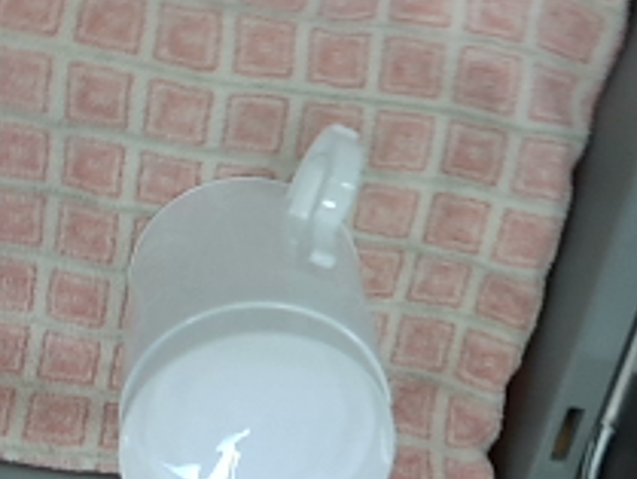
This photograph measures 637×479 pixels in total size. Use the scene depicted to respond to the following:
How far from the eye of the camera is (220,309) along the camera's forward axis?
0.709 feet

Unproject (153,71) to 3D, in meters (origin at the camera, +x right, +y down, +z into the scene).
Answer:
(-0.046, -0.047, 0.261)

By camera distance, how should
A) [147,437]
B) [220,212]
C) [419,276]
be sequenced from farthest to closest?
[419,276], [220,212], [147,437]

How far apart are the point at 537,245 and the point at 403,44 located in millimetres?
74

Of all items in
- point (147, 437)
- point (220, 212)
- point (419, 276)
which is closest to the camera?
point (147, 437)

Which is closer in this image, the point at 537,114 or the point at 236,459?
the point at 236,459

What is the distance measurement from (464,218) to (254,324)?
9.8 centimetres

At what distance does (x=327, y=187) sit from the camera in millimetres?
236

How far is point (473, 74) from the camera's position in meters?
0.27

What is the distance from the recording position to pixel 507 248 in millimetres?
287

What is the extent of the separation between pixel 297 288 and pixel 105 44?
92mm

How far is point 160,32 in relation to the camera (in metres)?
0.26

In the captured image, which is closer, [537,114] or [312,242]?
[312,242]

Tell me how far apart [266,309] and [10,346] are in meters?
0.12

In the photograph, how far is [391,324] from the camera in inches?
11.96

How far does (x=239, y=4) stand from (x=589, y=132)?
0.11 metres

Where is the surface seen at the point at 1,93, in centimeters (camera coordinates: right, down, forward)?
(-9.0, -4.1, 26.4)

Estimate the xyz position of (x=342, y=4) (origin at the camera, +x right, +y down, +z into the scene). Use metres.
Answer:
(0.007, -0.067, 0.262)

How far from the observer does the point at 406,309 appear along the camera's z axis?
0.30m

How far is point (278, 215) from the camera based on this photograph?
10.17 inches

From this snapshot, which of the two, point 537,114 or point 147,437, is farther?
point 537,114

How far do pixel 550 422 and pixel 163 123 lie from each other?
0.15 m

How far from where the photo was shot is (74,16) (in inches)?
10.21
